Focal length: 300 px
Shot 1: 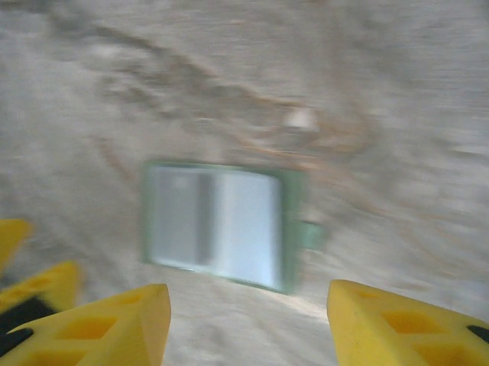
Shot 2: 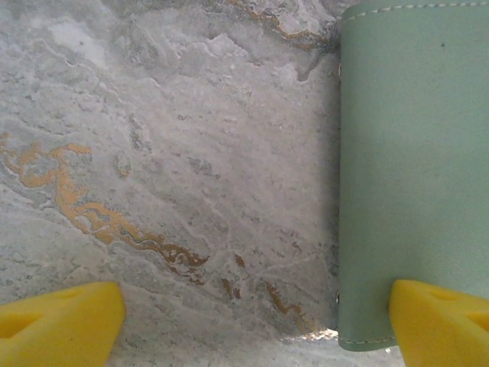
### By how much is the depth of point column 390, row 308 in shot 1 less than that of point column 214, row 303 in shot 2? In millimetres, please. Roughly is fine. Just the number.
26

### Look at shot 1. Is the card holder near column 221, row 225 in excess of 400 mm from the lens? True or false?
False.

